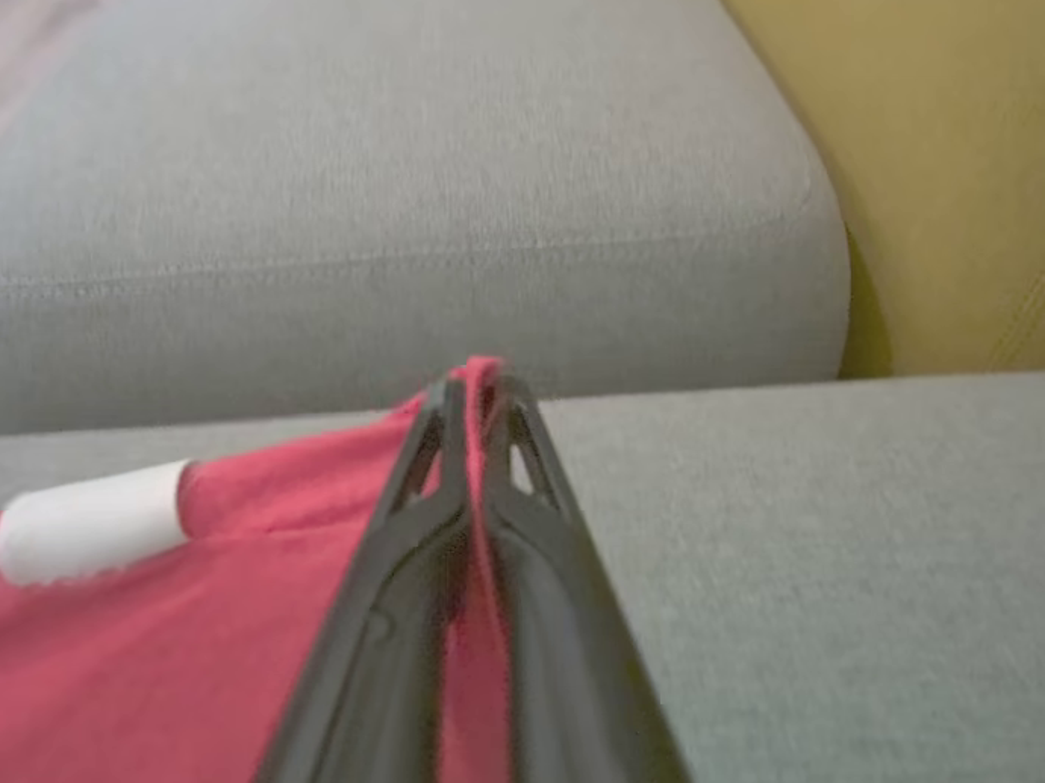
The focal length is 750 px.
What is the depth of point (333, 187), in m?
0.409
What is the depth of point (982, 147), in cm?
36.1
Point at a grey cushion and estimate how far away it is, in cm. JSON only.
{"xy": [409, 141], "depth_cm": 42.5}
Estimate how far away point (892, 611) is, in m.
0.199
